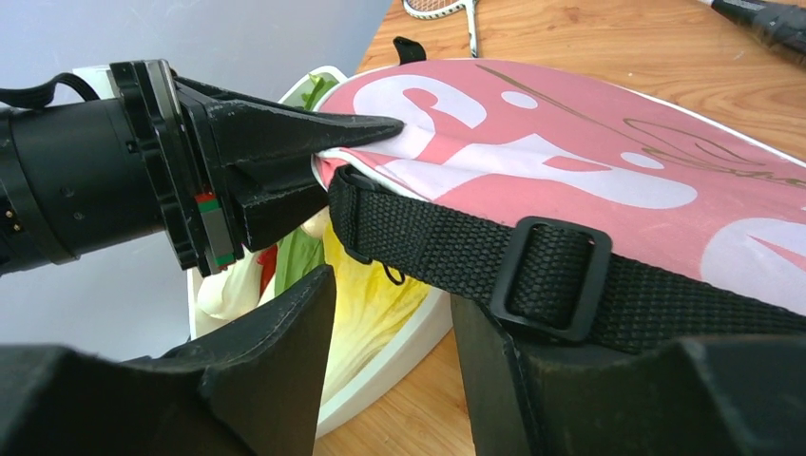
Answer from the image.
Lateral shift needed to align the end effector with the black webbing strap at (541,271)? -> right 1.4 inches
